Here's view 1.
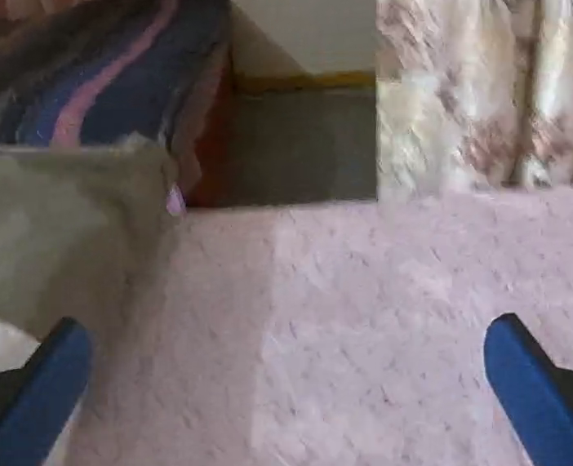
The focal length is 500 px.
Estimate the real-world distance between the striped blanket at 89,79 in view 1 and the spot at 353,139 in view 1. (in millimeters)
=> 1098 mm
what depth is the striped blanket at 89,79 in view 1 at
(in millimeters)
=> 1396 mm
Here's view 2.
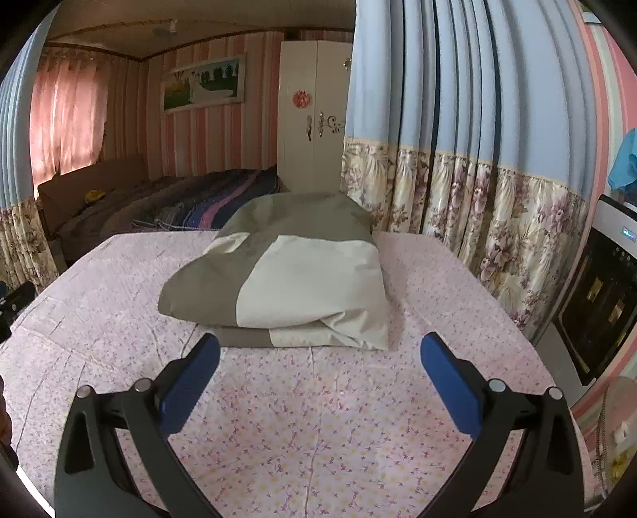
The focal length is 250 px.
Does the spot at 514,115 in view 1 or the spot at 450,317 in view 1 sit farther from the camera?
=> The spot at 514,115 in view 1
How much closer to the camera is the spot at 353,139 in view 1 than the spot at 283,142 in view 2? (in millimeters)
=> 331 mm
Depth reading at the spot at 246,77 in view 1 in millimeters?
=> 2488 mm
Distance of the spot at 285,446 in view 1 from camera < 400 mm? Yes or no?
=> Yes
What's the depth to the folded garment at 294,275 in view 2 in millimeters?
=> 284 mm
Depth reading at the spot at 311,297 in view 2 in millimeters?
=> 257 mm
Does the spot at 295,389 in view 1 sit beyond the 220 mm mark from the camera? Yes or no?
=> Yes
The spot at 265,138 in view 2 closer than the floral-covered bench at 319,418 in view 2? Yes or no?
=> No
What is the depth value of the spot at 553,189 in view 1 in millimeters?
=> 422 mm
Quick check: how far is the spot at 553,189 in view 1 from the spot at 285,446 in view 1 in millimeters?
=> 333 mm
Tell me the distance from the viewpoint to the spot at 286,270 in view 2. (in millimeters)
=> 291 mm
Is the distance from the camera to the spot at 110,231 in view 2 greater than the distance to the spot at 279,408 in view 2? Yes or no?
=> Yes
